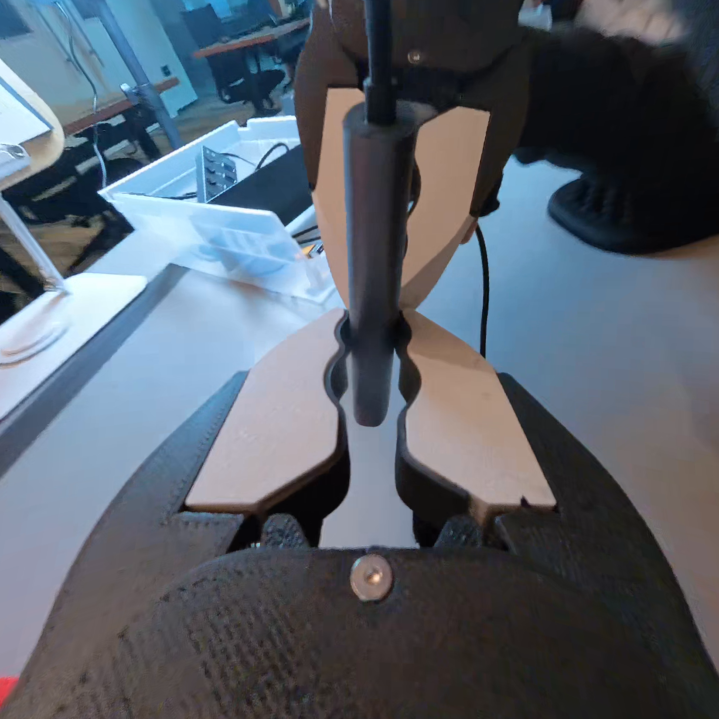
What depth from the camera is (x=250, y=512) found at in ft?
0.214

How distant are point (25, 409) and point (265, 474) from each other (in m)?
0.399

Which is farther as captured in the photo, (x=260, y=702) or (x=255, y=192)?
(x=255, y=192)

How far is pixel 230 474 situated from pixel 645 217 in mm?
367

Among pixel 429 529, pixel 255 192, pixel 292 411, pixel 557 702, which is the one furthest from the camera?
pixel 255 192

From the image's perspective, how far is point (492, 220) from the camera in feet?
1.179

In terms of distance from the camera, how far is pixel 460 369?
0.095m

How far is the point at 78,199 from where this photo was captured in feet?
6.291

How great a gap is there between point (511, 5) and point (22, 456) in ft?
1.423

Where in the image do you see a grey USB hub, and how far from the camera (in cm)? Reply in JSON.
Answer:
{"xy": [372, 236], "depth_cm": 8.3}

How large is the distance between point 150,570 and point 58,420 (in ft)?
1.153

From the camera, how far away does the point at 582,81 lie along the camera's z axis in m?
0.231

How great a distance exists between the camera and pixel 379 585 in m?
0.054

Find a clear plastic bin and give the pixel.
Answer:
(209, 213)

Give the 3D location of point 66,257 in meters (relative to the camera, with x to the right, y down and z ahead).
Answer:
(-1.990, -0.721, 2.448)

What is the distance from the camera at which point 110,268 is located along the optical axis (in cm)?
50.2

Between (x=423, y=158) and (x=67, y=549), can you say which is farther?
(x=67, y=549)

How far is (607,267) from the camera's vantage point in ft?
0.909

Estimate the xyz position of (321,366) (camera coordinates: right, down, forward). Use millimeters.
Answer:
(-10, 1, 97)
